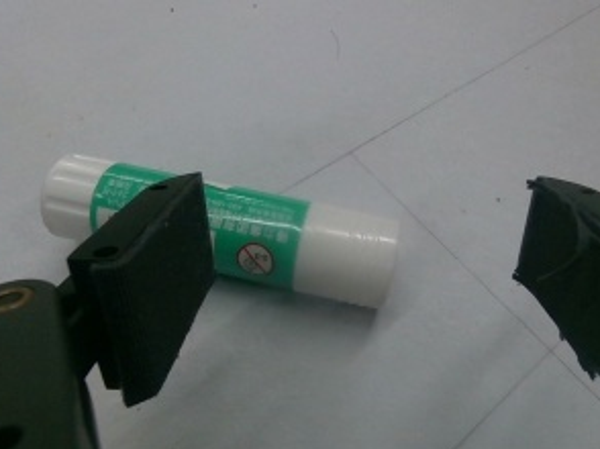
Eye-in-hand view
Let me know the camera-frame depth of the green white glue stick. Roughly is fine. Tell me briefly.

117 mm, roughly.

